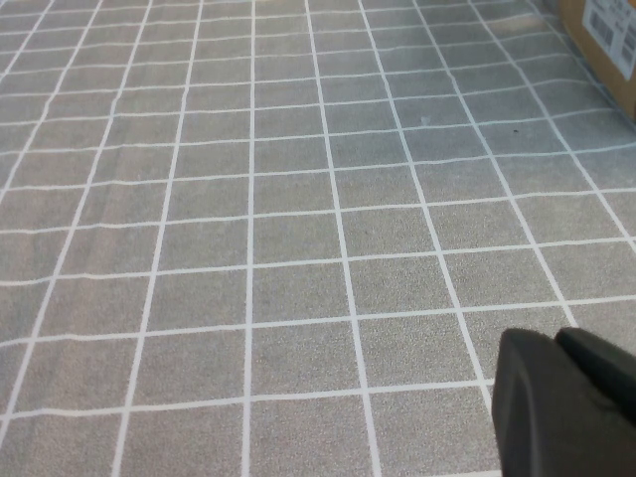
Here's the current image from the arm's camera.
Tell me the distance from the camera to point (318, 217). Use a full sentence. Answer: The z-distance from the camera to point (318, 217) is 33.0 cm.
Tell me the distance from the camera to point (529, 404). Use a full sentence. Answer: The depth of point (529, 404) is 7.9 cm.
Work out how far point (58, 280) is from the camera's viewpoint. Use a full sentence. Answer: The picture puts point (58, 280) at a depth of 30.1 cm.
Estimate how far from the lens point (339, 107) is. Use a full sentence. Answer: The z-distance from the camera to point (339, 107) is 41.3 cm.
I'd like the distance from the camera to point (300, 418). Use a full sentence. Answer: The scene depth at point (300, 418) is 24.0 cm.
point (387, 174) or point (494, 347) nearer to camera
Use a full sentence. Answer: From the camera's viewpoint, the closer of point (387, 174) and point (494, 347) is point (494, 347).
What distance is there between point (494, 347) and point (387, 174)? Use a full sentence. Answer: A straight line from point (494, 347) to point (387, 174) would be 13.3 cm long.
